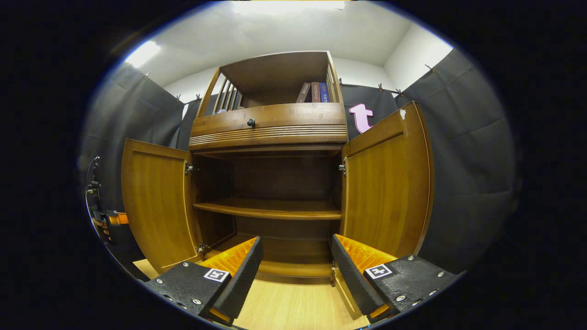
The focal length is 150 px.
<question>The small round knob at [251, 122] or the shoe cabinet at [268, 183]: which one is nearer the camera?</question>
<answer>the small round knob</answer>
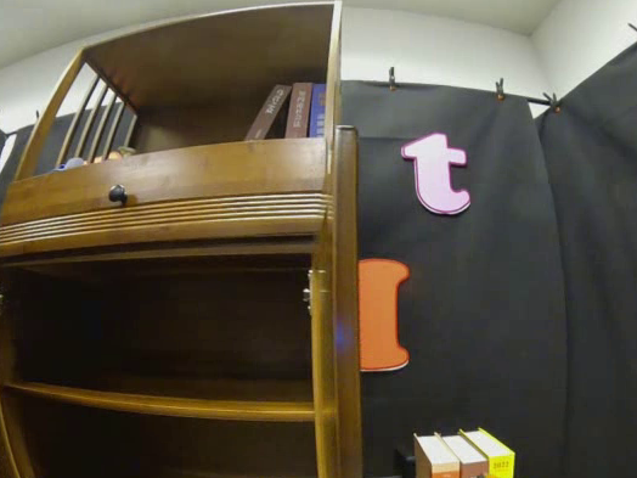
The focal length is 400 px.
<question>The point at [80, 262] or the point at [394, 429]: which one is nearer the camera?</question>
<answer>the point at [80, 262]</answer>
